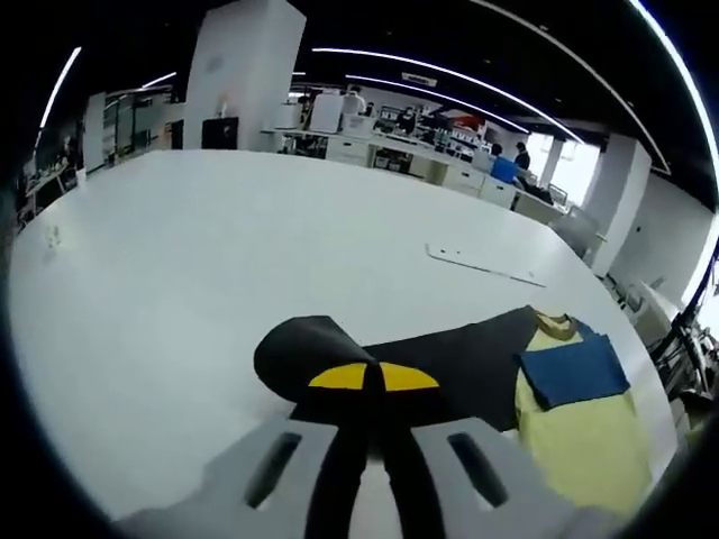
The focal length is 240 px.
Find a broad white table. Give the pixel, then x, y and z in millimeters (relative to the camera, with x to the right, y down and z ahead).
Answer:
(225, 258), at (-213, -9, 302)

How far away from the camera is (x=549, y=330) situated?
11.51 inches

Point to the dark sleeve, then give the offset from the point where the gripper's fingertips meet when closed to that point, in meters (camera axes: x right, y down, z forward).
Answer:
[449,362], offset (0.087, 0.053, 0.103)

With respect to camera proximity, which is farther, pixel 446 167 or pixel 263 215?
pixel 446 167

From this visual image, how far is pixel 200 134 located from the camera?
1.89 m

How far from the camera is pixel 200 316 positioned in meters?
0.21

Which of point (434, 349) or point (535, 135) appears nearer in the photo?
point (434, 349)

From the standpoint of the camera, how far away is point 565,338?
282mm

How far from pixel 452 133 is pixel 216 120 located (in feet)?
16.50

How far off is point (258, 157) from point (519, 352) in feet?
3.41

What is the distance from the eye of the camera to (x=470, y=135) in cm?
473.0

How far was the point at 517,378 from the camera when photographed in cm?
21.4

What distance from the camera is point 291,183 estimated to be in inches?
23.80

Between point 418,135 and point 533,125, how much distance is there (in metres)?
3.31

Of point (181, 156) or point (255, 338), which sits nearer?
point (255, 338)

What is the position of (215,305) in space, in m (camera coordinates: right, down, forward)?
(-0.180, 0.048, 0.230)

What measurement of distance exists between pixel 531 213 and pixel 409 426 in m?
3.05

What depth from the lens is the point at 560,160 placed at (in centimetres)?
388.8

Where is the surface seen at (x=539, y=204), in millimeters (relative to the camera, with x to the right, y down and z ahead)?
(1999, -705, 2218)
